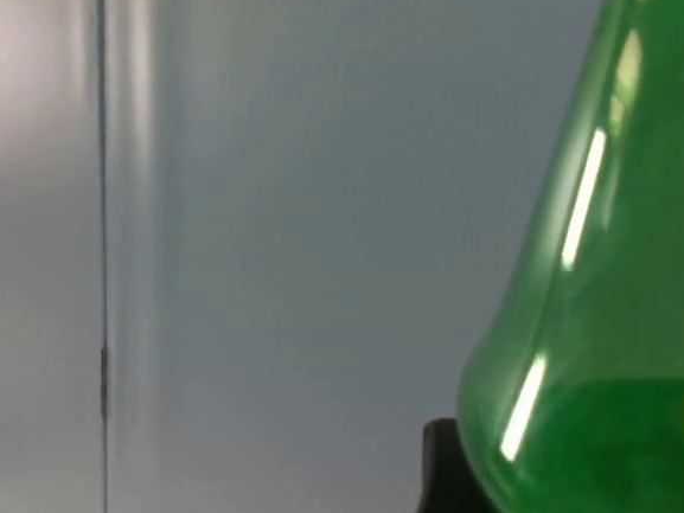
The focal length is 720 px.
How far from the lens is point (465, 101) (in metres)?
0.285

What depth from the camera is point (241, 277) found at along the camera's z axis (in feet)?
1.182

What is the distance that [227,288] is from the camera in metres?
0.367

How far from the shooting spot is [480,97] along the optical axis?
0.923ft

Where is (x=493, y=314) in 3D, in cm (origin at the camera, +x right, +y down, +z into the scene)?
(6.0, 2.3, 28.3)

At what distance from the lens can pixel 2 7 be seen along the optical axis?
0.460m

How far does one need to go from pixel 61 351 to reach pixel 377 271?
244 mm

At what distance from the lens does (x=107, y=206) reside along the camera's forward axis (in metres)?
0.419

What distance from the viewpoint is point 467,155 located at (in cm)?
28.5

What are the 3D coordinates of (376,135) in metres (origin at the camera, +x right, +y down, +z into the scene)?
(0.015, -0.052, 0.310)

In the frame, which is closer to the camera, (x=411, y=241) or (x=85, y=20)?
(x=411, y=241)

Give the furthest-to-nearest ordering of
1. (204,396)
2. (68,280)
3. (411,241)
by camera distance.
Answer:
(68,280) → (204,396) → (411,241)

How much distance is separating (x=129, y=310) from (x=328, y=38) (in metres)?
0.195

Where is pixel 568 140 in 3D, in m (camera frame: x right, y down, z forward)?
(0.083, -0.043, 0.269)

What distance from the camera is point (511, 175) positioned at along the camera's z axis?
275 mm

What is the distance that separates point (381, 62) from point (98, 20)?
189mm

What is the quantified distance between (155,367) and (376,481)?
0.151 m

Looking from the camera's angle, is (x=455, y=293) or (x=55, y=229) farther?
(x=55, y=229)

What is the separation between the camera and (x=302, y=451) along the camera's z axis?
1.118ft

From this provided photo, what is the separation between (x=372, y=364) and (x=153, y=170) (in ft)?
0.554

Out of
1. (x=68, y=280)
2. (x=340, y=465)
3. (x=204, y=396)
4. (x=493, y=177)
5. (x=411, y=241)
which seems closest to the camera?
(x=493, y=177)

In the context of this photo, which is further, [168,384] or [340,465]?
[168,384]

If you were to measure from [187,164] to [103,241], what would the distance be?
0.084 meters
